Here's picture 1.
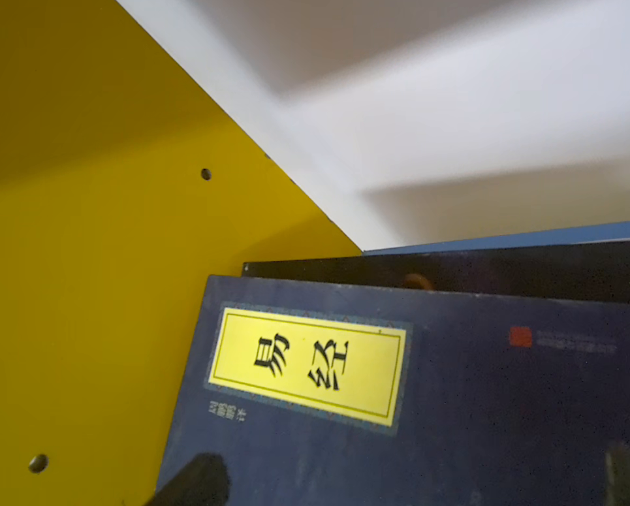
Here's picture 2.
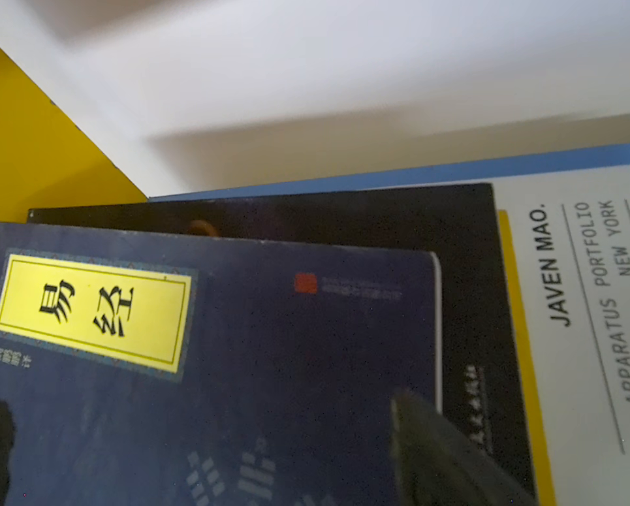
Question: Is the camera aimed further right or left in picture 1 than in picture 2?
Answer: Left.

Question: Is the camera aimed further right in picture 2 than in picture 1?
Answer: Yes.

